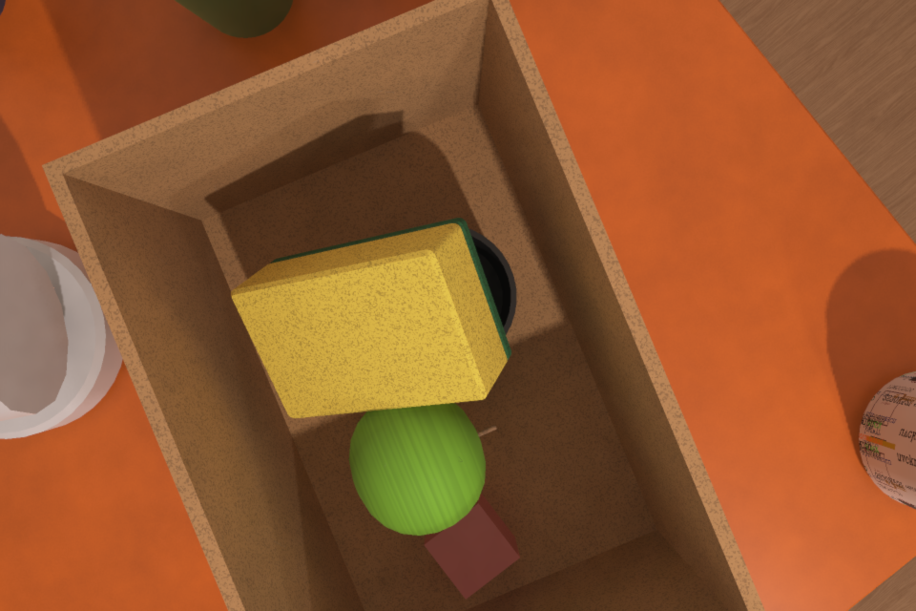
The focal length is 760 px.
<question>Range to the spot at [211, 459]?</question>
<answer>About 33.8 centimeters.</answer>
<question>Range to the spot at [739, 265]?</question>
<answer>About 47.9 centimeters.</answer>
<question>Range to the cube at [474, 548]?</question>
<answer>About 43.6 centimeters.</answer>
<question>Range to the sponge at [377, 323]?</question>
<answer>About 34.0 centimeters.</answer>
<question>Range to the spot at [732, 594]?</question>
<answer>About 32.6 centimeters.</answer>
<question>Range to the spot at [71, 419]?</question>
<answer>About 46.2 centimeters.</answer>
